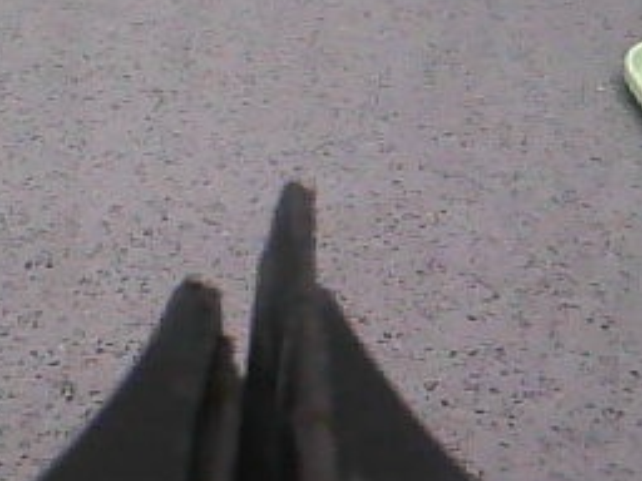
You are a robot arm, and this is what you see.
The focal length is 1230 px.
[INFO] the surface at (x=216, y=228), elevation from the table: 0.0 cm
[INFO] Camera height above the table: 25.9 cm
